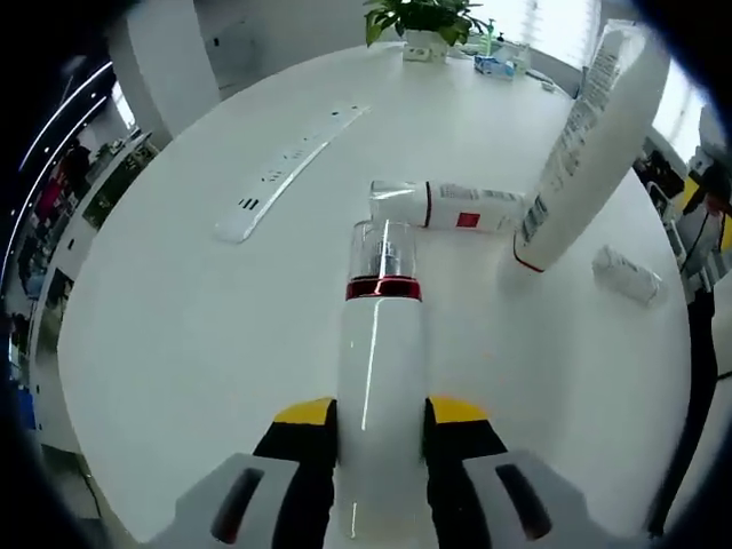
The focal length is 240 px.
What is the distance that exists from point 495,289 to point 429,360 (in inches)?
2.68

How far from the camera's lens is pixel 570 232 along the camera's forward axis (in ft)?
0.28

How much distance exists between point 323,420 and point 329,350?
62mm

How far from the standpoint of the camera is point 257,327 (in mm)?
152

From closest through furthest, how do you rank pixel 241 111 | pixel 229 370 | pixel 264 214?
pixel 229 370, pixel 264 214, pixel 241 111

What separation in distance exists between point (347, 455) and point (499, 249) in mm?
168

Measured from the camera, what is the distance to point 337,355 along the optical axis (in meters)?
0.14

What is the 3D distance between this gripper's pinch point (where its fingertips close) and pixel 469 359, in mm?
60

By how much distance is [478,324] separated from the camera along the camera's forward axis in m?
0.14

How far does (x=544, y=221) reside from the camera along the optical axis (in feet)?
0.30

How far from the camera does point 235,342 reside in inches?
5.81

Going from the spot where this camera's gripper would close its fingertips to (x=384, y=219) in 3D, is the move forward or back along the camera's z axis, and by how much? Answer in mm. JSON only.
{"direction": "forward", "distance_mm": 44}

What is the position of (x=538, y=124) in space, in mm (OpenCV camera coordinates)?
(291, -298, 284)

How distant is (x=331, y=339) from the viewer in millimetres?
146

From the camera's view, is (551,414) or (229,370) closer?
(551,414)

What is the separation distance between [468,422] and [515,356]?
7.8 centimetres

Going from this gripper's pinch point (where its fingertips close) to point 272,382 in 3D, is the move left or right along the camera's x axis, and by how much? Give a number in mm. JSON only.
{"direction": "left", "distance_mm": 63}

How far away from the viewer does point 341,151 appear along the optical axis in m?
0.23

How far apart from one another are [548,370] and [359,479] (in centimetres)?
13.3

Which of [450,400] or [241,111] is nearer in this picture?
[450,400]

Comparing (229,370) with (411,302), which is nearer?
(411,302)

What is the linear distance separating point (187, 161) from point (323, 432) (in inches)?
19.23

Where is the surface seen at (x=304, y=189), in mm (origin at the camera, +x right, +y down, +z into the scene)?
(-68, -95, 209)

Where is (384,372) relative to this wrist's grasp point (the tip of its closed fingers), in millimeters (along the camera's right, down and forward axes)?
(6, -15, -26)

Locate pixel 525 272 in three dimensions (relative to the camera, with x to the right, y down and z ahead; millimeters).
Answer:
(112, -13, 157)

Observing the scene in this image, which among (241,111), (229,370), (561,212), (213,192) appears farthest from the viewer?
(241,111)

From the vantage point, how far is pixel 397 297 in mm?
112
